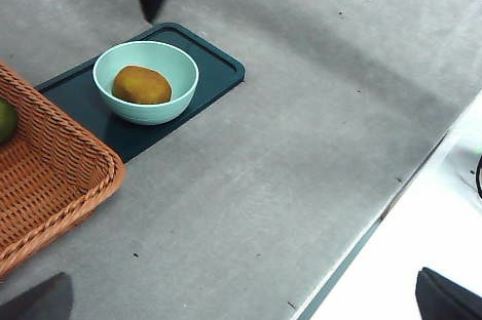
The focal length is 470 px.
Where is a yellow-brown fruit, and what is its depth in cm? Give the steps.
Pixel: (141, 84)
Opposite edges: (113, 85), (169, 85)
Apparent size = 169 - 113 = 56 px
Physical size: about 6.5 cm
Distance = focal length * physical size / apparent size = 470 * 6.5 / 56 = 54.6 cm
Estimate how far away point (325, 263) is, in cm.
47.7
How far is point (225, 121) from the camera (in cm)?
59.3
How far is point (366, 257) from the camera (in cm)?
48.9
